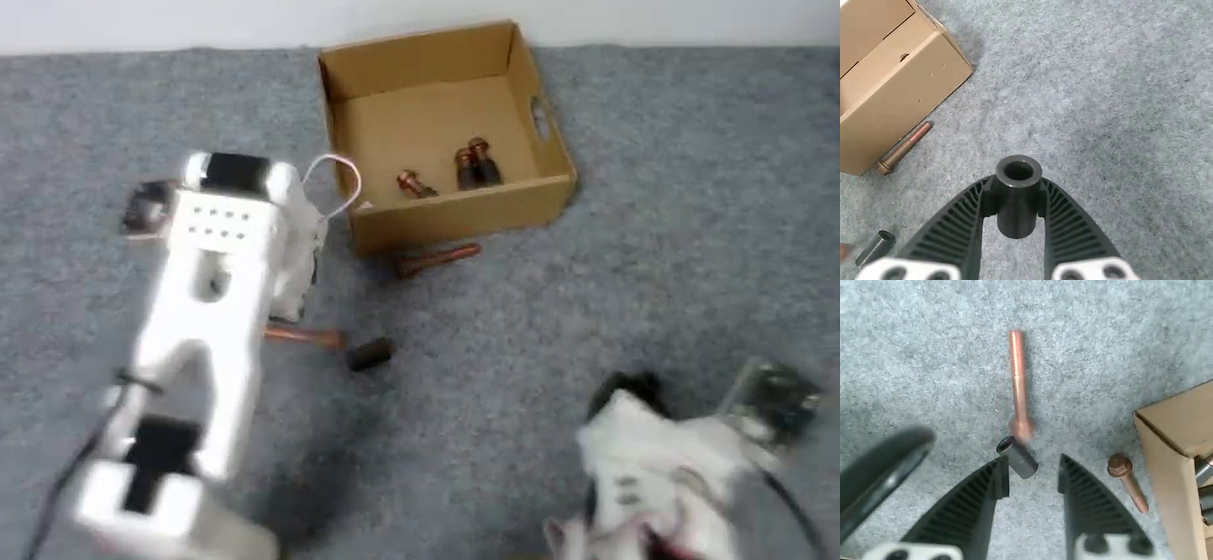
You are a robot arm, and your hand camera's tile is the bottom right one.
<question>What's the range from the camera to pixel (906,531)? (Unit: mm)</question>
<answer>256</answer>
<question>Depth reading at the grey carpet at (927,350)? (Unit: mm)</question>
<answer>182</answer>
<question>Give me the range from the camera to pixel (916,365). (Unit: mm)</question>
<answer>185</answer>
<question>Give me the range from the camera to the brown cardboard box at (1172,467). (Unit: mm)</question>
<answer>174</answer>
<question>is the long copper bolt at (1016,385) more distant from the lens than pixel (1002,480)</question>
<answer>Yep</answer>
<question>Which sits closer to the camera, pixel (1173,386) or pixel (1128,538), in this frame?</question>
<answer>pixel (1128,538)</answer>
<question>At what distance from the camera does pixel (1139,431) appear? (Unit: mm)</question>
<answer>211</answer>
